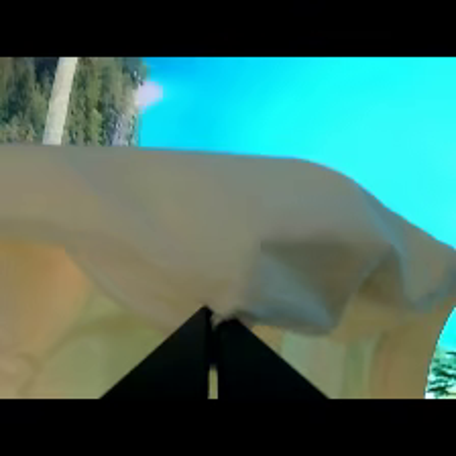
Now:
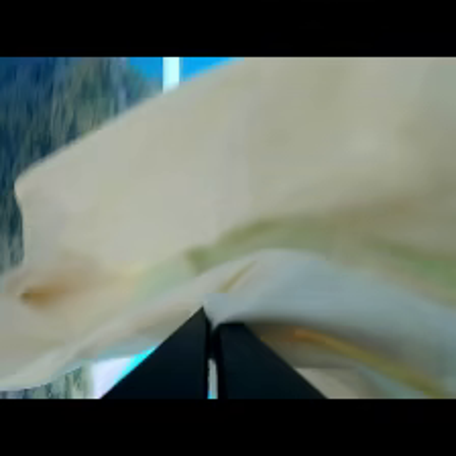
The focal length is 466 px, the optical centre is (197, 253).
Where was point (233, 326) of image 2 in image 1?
on the gripper
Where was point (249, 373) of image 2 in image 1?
on the gripper
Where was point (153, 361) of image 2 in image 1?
on the gripper
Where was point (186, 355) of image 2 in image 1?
on the gripper
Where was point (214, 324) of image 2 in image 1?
on the gripper
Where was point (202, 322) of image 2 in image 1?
on the gripper
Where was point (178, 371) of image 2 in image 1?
on the gripper
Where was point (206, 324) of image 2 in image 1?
on the gripper
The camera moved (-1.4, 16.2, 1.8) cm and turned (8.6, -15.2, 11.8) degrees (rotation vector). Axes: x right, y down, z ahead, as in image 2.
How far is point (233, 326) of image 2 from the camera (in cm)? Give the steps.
Same point in image 1: it moves with the camera, so can't triangulate
Estimated depth ~ 14.6 cm
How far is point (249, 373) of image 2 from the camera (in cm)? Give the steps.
Same point in image 1: it moves with the camera, so can't triangulate
Estimated depth ~ 11.4 cm
